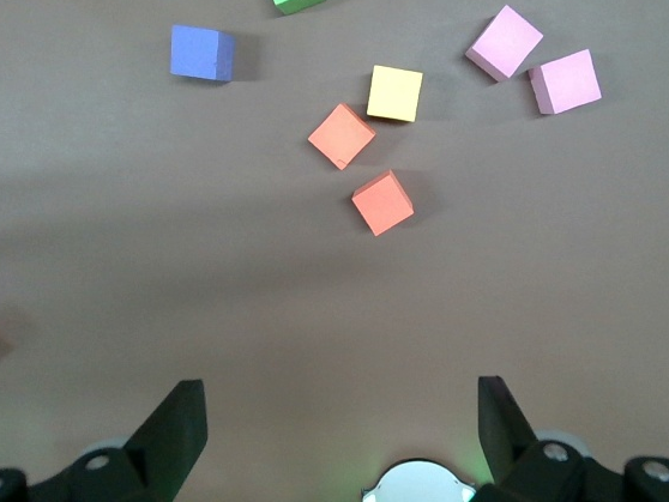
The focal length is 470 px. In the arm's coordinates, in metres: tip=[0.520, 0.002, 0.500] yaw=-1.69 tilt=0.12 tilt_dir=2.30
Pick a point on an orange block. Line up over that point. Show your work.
Orange block: pixel (383, 201)
Where the gripper would land: (388, 192)
Gap right in the image ≈ -0.008 m
Gap up in the image ≈ -0.013 m
Image right, in the arm's axes = (cos(yaw), sin(yaw)) = (cos(-1.69), sin(-1.69)) = (-0.119, -0.993)
Image up, in the arm's axes = (-sin(yaw), cos(yaw)) = (0.993, -0.119)
Move = gap right · image right + gap up · image up = -0.008 · (-0.119, -0.993) + (-0.013) · (0.993, -0.119) = (-0.012, 0.009) m
New position = tip + move = (0.520, 0.002) + (-0.012, 0.009) = (0.508, 0.011) m
Length of the move = √((-0.012)² + 0.009²) = 0.015 m
Lined up already (within 0.02 m)? 0.015 < 0.02, so yes
